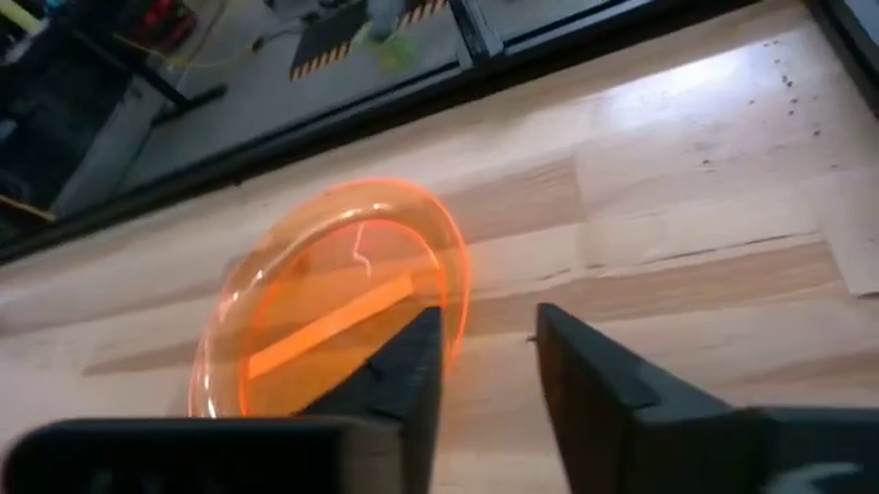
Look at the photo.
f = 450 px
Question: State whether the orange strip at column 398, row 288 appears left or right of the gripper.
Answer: Left

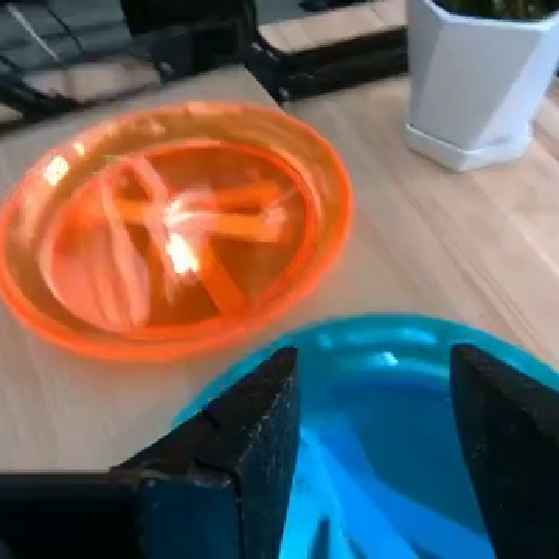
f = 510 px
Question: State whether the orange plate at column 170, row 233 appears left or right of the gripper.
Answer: Left

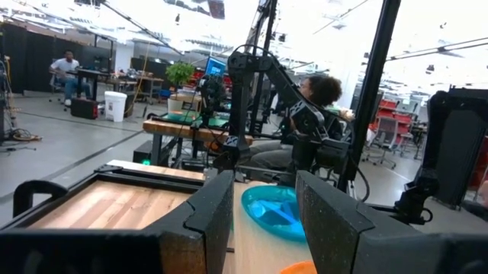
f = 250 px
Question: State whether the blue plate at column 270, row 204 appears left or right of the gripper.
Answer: Right

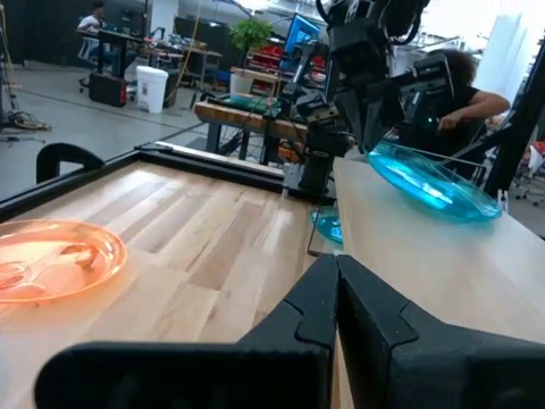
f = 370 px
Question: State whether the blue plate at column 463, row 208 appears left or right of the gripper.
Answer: Right

